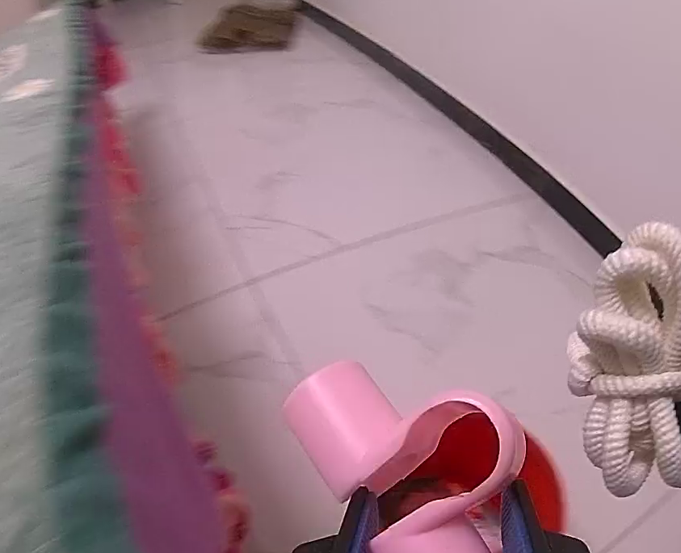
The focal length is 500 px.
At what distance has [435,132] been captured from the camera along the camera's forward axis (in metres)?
1.458

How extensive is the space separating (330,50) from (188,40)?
2.299 ft

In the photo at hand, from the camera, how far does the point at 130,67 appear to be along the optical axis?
188.5cm

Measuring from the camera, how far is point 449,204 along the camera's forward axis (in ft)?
3.966

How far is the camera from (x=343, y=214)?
116.7 centimetres

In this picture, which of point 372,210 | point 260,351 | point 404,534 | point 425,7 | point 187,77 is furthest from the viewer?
point 187,77

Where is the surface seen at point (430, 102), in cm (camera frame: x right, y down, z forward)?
(27.5, -59.4, 158.5)

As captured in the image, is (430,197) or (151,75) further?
(151,75)

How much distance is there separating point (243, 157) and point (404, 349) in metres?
0.749

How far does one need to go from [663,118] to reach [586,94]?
0.214m

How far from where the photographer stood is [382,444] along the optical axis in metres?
0.107

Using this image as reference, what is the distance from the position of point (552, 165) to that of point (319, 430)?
1.268 metres

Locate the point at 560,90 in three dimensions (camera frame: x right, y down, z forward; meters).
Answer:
(0.510, -0.490, 1.095)

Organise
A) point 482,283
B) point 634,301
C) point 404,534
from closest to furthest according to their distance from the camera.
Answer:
point 404,534 < point 634,301 < point 482,283

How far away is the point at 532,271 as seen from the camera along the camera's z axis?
1.060 metres

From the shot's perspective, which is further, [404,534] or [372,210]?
[372,210]

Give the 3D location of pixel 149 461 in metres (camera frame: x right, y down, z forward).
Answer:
(-0.123, 0.106, 0.278)

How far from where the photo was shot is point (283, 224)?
1141 mm

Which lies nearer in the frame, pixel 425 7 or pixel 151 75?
pixel 425 7

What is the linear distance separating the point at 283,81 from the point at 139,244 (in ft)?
2.899

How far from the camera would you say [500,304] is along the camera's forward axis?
98.9 cm

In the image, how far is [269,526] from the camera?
681 millimetres

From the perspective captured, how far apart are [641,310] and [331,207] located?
3.580 ft
